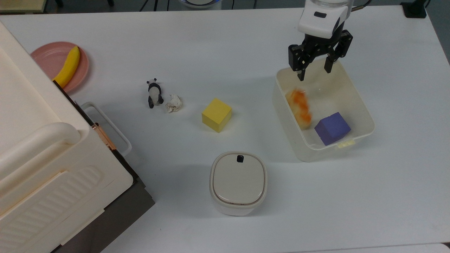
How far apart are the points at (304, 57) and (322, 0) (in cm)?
16.0
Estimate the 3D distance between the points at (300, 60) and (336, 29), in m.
0.121
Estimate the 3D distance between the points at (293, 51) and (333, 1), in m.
0.139
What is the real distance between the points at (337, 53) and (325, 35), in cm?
17.8
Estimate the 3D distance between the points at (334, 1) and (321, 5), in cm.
2.3
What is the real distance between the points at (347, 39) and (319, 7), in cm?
15.4
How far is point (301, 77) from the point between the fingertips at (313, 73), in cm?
3.9
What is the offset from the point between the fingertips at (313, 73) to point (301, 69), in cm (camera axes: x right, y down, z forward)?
-4.2, -0.3, -4.6
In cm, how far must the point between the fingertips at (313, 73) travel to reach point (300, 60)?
6.5
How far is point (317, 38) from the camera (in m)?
0.638
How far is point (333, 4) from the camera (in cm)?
56.2
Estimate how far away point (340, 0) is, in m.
0.558
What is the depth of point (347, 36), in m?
0.687
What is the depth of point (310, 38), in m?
0.650
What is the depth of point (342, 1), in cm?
55.9
